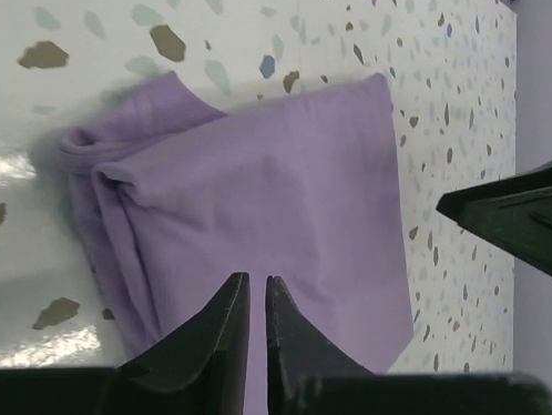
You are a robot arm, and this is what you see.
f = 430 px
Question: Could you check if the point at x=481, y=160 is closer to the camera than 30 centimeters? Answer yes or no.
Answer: No.

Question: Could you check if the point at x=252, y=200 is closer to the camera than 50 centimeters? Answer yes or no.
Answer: Yes.

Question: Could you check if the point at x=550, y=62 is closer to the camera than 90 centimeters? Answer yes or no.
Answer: Yes.

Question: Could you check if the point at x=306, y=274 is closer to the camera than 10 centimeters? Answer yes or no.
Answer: No.

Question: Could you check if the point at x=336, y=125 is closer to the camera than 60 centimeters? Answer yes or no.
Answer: Yes.

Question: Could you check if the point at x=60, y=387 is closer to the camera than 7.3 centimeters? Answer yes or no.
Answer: Yes.

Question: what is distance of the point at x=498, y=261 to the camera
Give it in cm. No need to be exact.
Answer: 61 centimeters.

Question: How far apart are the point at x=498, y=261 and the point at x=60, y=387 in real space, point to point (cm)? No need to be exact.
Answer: 67 centimeters.

